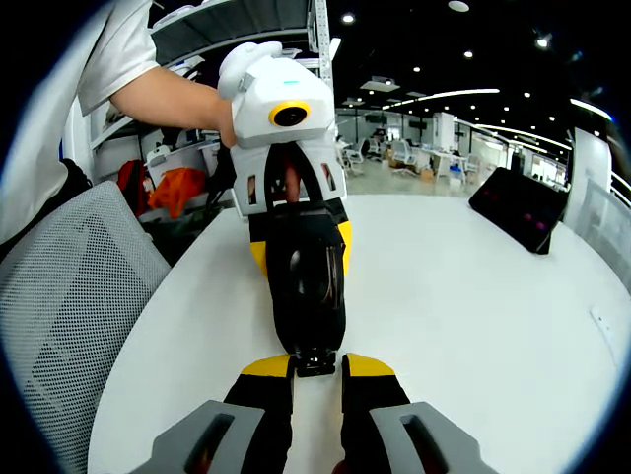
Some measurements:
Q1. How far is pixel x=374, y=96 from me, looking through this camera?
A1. Around 163.5 in

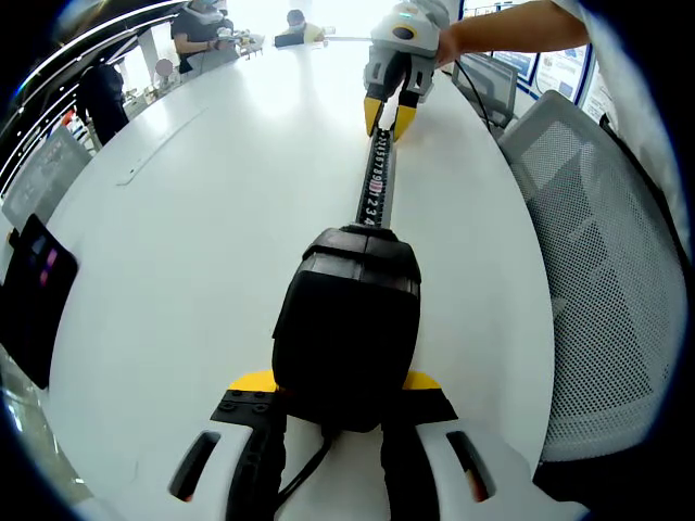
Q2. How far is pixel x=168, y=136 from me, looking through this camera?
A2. Around 12.7 in

